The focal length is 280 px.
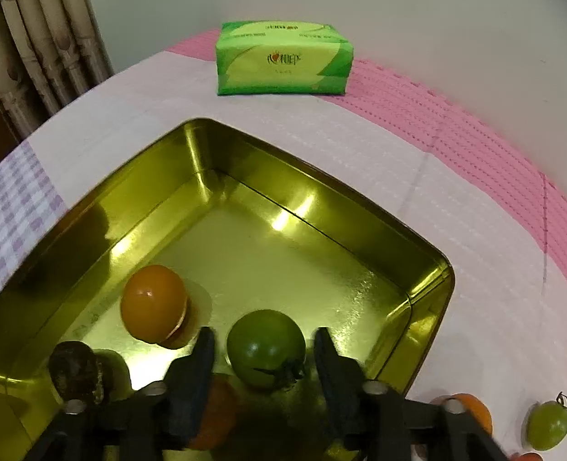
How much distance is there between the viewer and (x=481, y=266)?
16.8 centimetres

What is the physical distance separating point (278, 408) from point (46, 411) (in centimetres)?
14.5

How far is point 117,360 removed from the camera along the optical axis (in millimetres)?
123

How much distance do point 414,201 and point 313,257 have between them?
0.10 meters

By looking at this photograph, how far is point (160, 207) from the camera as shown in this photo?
0.18 meters

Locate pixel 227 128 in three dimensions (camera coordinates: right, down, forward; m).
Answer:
(-0.032, -0.060, 0.155)

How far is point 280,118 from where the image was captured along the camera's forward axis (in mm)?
242

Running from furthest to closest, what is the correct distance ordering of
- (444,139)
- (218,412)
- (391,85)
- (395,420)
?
(391,85), (444,139), (218,412), (395,420)

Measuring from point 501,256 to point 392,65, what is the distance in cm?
28.5

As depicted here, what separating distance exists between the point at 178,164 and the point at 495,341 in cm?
24.4

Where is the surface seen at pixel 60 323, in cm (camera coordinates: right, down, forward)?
(-14.0, 5.5, 12.9)

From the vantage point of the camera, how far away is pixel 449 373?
0.419ft

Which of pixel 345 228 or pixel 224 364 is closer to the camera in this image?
pixel 224 364

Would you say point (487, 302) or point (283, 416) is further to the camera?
point (487, 302)

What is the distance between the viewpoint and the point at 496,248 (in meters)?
0.18

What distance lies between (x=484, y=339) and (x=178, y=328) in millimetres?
190

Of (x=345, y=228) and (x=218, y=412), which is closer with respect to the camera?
(x=218, y=412)

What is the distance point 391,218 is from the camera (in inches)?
4.92

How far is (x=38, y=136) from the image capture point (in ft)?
0.80

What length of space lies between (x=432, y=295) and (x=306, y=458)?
0.10 m

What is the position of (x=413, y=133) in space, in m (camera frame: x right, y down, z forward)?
(0.129, -0.098, 0.245)

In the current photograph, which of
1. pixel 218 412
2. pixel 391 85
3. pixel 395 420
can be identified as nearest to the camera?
pixel 395 420

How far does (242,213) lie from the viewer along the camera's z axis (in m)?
0.18
